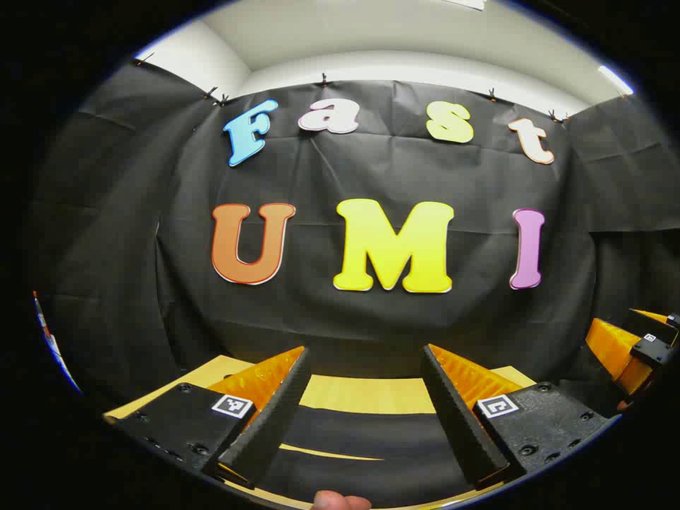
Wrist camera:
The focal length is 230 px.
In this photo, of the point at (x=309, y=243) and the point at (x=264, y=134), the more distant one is the point at (x=264, y=134).
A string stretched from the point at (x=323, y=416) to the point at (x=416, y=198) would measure 77.7 cm.
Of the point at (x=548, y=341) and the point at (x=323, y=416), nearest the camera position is the point at (x=323, y=416).
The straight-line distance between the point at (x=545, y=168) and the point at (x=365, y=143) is 79.4 cm.
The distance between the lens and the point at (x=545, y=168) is 60.2 cm.
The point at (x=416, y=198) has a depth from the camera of 68.5 cm.
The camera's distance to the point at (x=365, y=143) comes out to 74.5 cm.
